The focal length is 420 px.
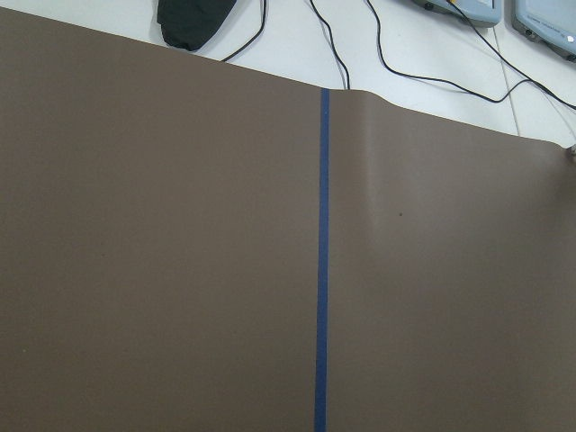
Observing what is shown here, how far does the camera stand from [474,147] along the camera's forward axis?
0.534m

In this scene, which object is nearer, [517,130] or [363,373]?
[363,373]

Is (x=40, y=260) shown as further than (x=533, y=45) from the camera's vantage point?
No

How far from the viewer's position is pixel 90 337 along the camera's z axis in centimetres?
32.4

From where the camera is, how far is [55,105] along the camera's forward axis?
0.392 metres

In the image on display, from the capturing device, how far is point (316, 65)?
2.189ft

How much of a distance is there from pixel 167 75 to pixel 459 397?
434 millimetres

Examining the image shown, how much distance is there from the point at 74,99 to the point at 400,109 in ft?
1.206

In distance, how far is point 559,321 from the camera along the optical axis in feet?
1.516

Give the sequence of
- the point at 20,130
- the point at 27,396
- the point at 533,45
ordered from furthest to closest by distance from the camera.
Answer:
the point at 533,45, the point at 20,130, the point at 27,396

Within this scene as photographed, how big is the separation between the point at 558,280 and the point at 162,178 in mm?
457

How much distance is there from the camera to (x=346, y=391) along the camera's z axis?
14.34 inches

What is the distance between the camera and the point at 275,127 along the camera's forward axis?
0.456 m

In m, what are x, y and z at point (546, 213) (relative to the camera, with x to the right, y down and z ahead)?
(0.325, -0.005, 0.523)

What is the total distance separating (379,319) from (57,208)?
1.005 ft

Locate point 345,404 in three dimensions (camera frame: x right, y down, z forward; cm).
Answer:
(4.9, 16.1, 36.0)

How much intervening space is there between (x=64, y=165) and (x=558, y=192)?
1.908 feet

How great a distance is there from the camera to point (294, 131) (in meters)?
0.461

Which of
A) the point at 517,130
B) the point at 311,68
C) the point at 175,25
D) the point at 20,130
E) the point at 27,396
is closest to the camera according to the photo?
the point at 27,396

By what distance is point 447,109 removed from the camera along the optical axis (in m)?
0.715

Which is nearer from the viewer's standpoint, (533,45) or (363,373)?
(363,373)

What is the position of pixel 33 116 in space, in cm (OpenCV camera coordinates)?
(-23.3, -9.3, 38.2)

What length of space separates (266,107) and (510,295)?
339mm
